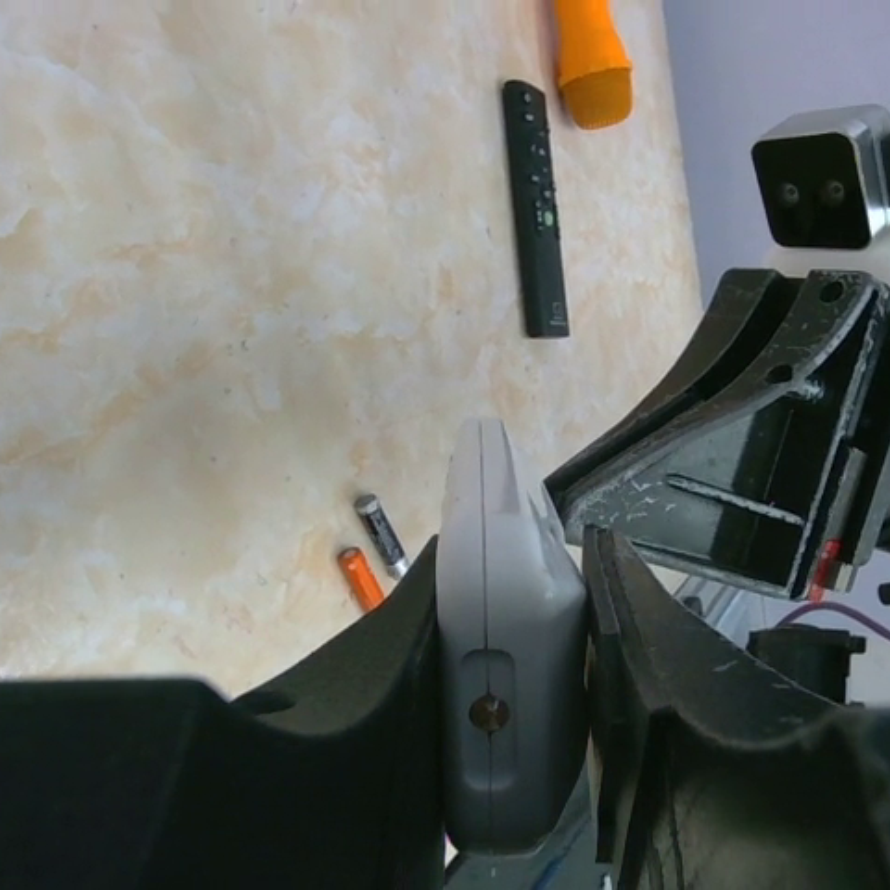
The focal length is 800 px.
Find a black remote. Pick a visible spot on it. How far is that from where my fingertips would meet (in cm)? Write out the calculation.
Where the fingertips would meet: pixel (534, 549), depth ≈ 14.9 cm
Black remote: pixel (534, 204), depth ≈ 47.5 cm
Forward = object depth - fingertip depth = 47.5 - 14.9 = 32.6 cm
Right of the fingertips ≈ 0.0 cm
Down from the fingertips ≈ -16.2 cm
Distance = sqrt(forward^2 + right^2 + down^2) = sqrt(32.6^2 + 0.0^2 + (-16.2)^2) = 36.4 cm
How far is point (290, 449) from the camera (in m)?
0.32
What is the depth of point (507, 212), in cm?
47.3
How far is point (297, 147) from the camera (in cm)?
32.9
